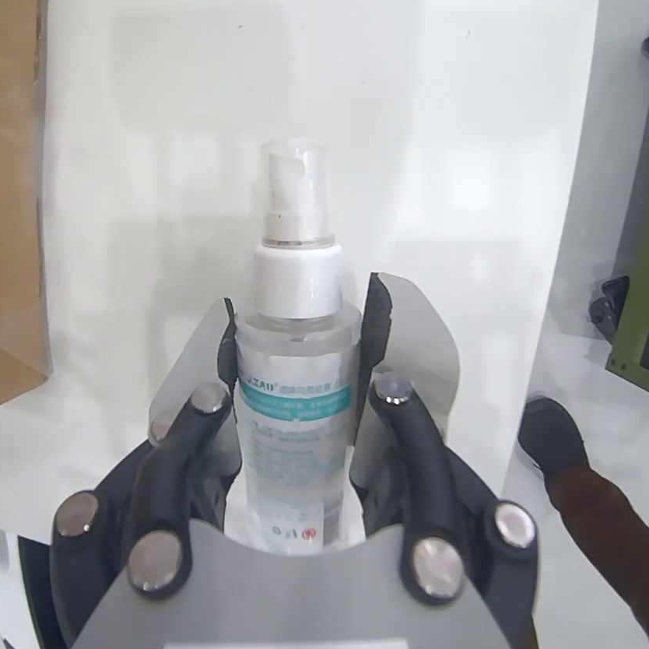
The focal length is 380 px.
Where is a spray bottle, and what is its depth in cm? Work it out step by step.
Location: (296, 340)
Edge pixels: (237, 345), (357, 348)
Size in the image = √((357 - 237)² + (348 - 345)²) = 120 px
Actual size ≈ 3.4 cm
Distance from the camera = focal length × actual size / size in the image = 380 × 3.4 / 120 = 10.8 cm
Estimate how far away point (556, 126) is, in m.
0.121
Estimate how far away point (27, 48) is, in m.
0.131
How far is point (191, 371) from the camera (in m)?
0.100
